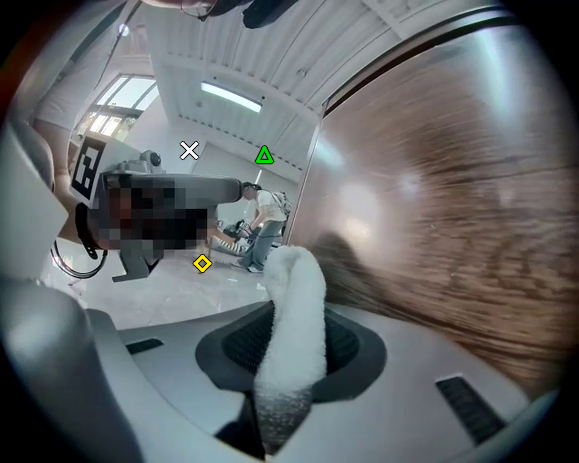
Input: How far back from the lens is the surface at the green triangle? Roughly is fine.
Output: 3.8 m
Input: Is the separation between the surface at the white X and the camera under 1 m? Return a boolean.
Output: false
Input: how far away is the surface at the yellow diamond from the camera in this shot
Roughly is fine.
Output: 1.1 m
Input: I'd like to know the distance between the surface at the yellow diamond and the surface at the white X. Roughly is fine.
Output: 3.8 m
